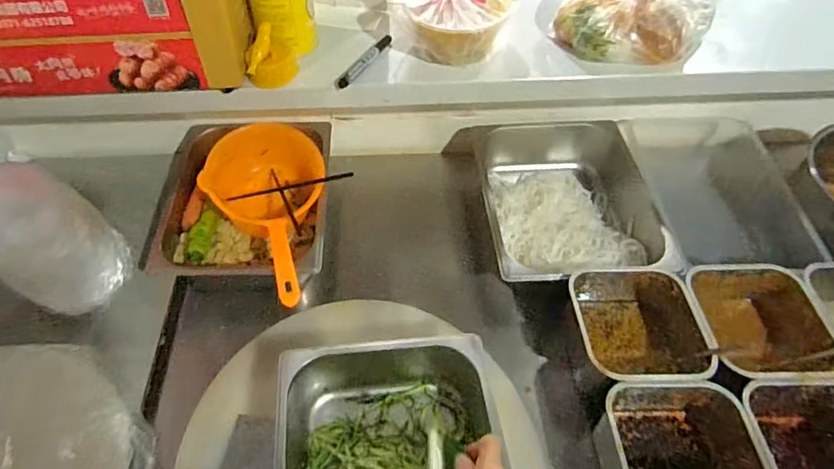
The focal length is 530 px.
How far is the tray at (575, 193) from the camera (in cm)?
89.7
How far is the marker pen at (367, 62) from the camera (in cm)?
83.3
